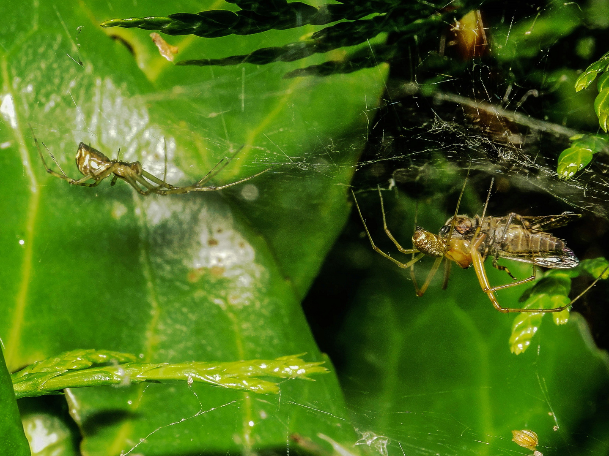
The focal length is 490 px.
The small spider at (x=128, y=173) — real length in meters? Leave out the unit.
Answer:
0.016
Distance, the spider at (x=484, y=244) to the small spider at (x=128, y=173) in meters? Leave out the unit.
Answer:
0.026
